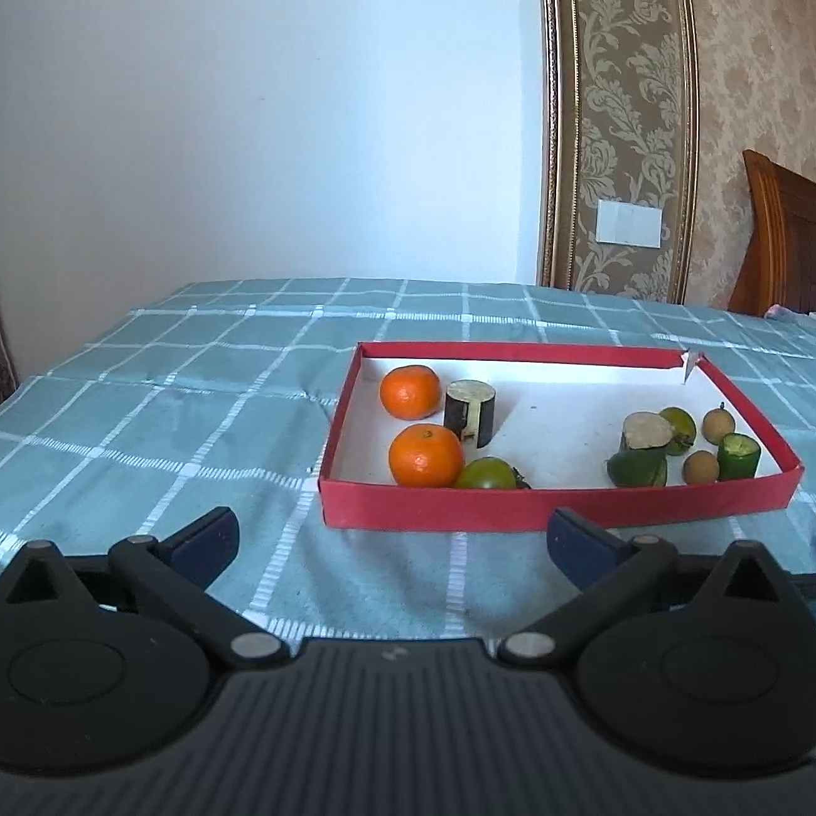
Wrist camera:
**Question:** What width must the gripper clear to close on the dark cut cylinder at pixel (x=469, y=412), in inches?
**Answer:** 1.3in

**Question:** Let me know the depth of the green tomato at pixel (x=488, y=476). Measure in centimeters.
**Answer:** 23.3cm

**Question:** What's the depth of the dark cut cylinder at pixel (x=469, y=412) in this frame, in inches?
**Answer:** 11.6in

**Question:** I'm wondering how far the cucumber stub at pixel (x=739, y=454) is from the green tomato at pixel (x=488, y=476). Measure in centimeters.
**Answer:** 17.8cm

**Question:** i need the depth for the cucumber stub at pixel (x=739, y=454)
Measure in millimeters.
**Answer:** 244mm

